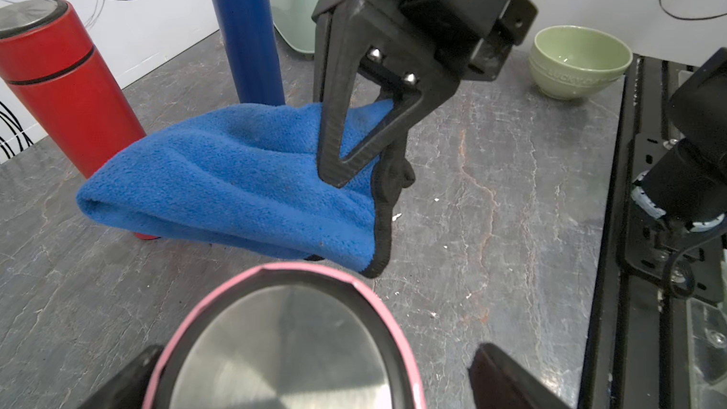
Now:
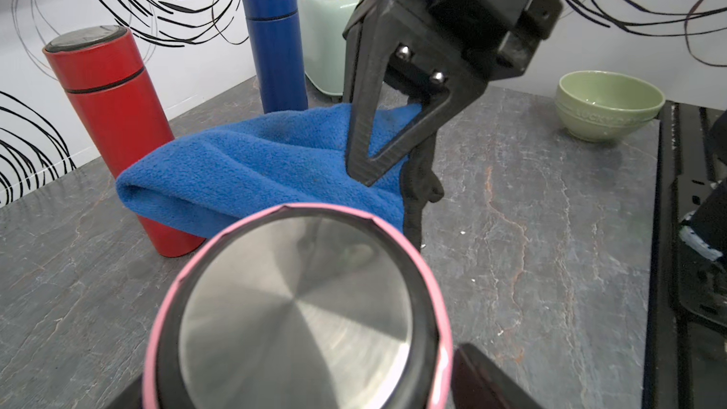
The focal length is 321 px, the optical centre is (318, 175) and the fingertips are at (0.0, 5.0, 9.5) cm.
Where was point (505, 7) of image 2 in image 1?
[478, 17]
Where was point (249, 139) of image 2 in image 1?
[216, 144]
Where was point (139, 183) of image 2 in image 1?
[101, 199]
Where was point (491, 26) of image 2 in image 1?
[464, 33]
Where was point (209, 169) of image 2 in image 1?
[175, 183]
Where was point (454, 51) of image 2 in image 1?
[427, 53]
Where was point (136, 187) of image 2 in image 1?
[98, 202]
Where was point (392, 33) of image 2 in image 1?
[363, 36]
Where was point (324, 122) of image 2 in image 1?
[294, 124]
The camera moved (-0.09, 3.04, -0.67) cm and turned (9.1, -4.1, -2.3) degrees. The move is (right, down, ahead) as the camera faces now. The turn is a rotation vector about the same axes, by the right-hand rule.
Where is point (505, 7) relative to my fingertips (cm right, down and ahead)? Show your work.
In image 1: (478, 17)
Lens distortion: small
Without the rotation = (478, 17) rotated by (-9.1, 4.1, 2.3) degrees = (502, 78)
Shift in y = 78 - 7 = 71 px
Pixels from centre = 78 - 175 = -97 px
Depth = (focal length × move down - pixels from centre × move ahead) / shift = (321 × 3.04 - (-97) × (-0.67)) / 71 = (975.84 - 64.99) / 71 = 910.85 / 71 = 12.8 cm
Right of the camera ≈ 7.4 cm
Down from the camera ≈ -6.3 cm
Offset = (right, down, depth) - fingertips = (7.4, -6.3, 12.8) - (0.0, 5.0, 9.5) = (7.4, -11.3, 3.3) cm
Is that point where the fingertips would close? no
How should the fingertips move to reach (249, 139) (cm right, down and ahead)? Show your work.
In image 1: (216, 144)
Lens distortion: small
Without the rotation = (216, 144) rotated by (-9.1, 4.1, 2.3) degrees = (241, 192)
Shift in y = 192 - 139 = 53 px
Pixels from centre = 192 - 175 = 17 px
Depth = (focal length × move down - pixels from centre × move ahead) / shift = (321 × 3.04 - 17 × (-0.67)) / 53 = (975.84 - (-11.39)) / 53 = 987.23 / 53 = 18.6 cm
Right of the camera ≈ -4.0 cm
Down from the camera ≈ -1.9 cm
Offset = (right, down, depth) - fingertips = (-4.0, -1.9, 18.6) - (0.0, 5.0, 9.5) = (-4.0, -6.9, 9.1) cm
Is that point where the fingertips would close? no
